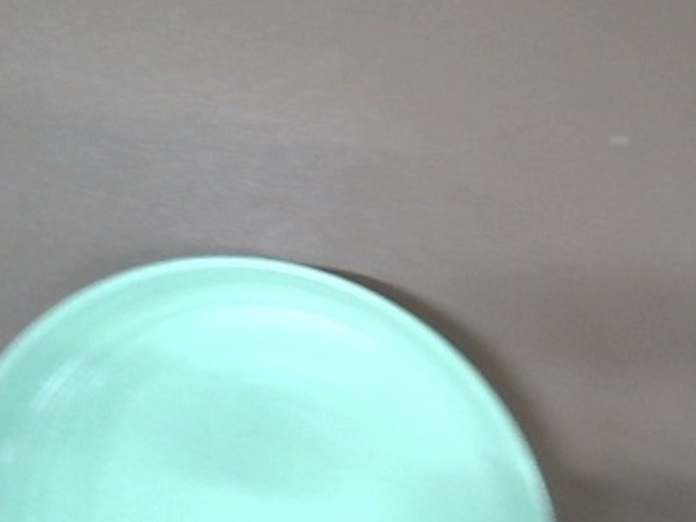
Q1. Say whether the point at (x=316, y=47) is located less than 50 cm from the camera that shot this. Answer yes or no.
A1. yes

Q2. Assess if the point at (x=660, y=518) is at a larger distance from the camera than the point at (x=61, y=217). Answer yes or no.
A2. no

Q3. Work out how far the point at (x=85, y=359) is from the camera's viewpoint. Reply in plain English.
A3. That's 26.6 cm.

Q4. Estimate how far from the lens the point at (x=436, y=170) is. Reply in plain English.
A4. About 25.4 cm from the camera.

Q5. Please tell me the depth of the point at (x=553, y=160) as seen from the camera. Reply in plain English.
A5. I'd say 24.6 cm.

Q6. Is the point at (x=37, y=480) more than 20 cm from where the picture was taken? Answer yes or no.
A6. yes

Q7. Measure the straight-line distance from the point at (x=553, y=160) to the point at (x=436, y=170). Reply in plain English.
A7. Roughly 3.8 cm in a straight line.

